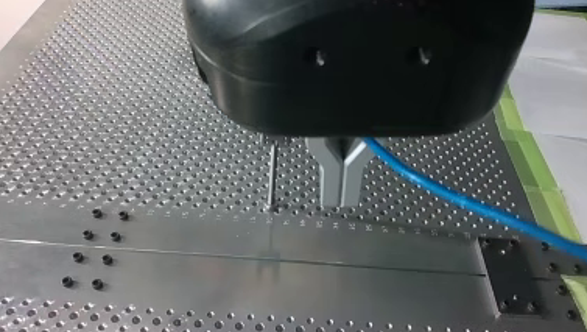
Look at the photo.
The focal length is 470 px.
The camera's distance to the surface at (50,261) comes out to 50.5cm.
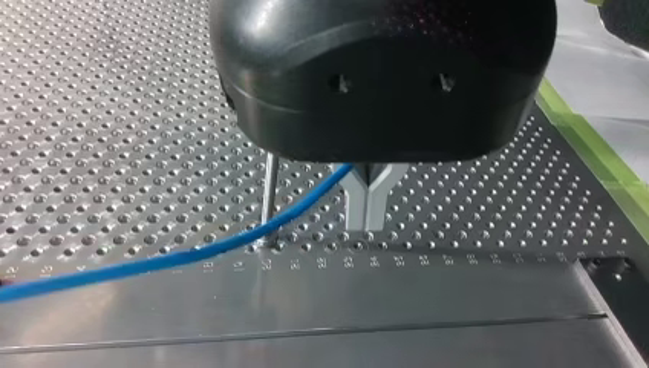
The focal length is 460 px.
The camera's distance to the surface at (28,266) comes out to 29.9cm.
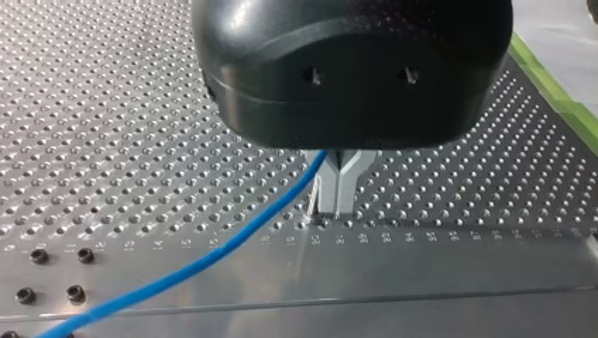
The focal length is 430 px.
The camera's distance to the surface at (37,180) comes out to 35.0cm.
